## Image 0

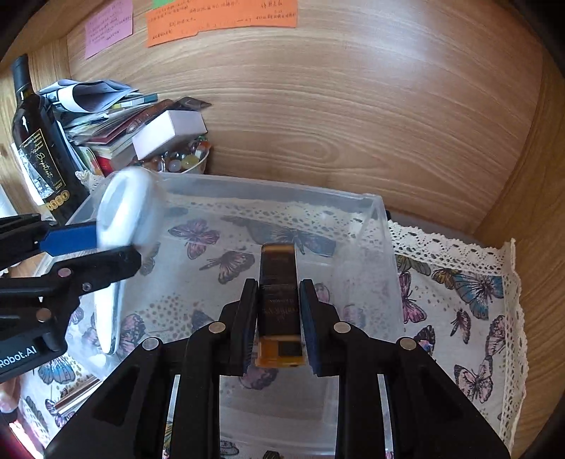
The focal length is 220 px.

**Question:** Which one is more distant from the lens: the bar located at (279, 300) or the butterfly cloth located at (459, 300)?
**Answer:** butterfly cloth

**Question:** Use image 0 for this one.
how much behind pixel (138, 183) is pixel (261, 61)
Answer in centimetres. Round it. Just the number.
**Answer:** 9

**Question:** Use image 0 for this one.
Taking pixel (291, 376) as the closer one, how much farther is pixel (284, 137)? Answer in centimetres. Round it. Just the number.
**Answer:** 12

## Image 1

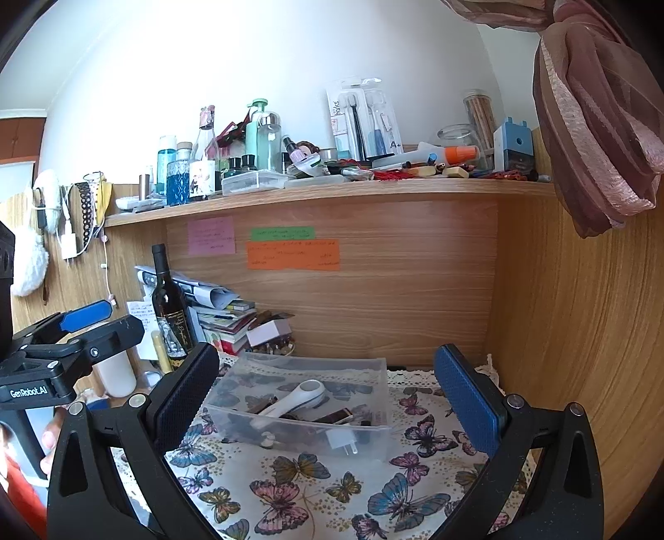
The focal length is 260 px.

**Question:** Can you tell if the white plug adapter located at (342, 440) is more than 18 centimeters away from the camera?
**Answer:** Yes.

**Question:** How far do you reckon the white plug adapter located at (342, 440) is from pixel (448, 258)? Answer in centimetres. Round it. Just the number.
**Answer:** 36

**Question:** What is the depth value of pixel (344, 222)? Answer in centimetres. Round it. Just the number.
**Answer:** 48

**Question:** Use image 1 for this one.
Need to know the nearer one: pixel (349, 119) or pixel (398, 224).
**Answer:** pixel (349, 119)

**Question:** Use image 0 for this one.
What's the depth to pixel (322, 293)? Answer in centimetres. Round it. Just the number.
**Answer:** 18

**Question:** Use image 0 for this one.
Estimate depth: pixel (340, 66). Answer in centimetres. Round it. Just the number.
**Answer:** 17

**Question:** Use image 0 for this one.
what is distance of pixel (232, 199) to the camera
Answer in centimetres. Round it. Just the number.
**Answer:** 21

